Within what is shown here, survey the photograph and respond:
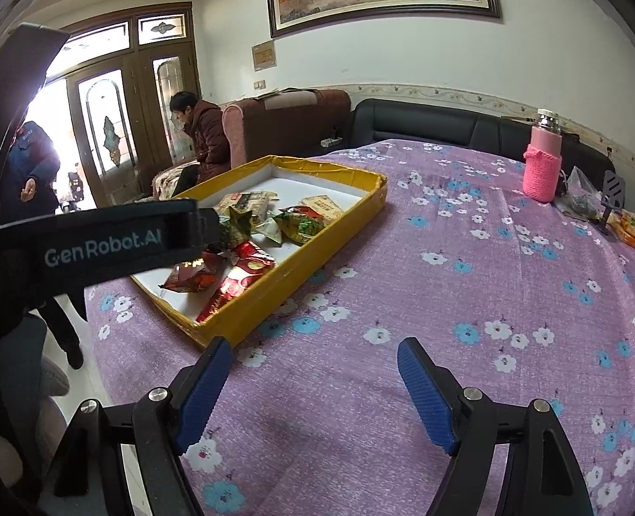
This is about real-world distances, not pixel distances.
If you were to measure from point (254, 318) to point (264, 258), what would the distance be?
72mm

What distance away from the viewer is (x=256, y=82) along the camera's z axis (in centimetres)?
227.4

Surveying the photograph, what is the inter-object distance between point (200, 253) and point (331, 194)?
343mm

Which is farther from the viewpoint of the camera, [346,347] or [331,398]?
[346,347]

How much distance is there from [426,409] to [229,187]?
0.408 metres

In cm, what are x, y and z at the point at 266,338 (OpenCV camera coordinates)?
(-3.9, 6.0, 19.3)

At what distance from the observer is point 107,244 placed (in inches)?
2.05

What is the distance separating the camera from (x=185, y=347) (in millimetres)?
180

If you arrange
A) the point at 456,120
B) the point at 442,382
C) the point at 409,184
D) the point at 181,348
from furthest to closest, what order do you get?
1. the point at 456,120
2. the point at 409,184
3. the point at 181,348
4. the point at 442,382

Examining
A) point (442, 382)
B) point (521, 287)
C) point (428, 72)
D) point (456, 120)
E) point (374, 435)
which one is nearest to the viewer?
point (442, 382)

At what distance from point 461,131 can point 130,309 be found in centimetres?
163.7

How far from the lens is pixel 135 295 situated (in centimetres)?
22.5

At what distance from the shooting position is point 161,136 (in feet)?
8.338

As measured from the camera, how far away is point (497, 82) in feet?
3.633

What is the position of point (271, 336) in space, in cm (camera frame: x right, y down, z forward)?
(-3.5, 6.0, 19.5)

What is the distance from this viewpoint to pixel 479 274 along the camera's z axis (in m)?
0.237

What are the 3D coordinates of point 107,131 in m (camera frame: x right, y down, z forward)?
(-2.270, -1.418, 1.990)

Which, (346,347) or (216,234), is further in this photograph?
(346,347)

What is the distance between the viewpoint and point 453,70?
125.0 centimetres

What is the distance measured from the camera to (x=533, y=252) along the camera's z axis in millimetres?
256

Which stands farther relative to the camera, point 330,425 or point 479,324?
point 479,324

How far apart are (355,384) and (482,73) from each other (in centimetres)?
189.7

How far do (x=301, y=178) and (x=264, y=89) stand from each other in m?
2.458
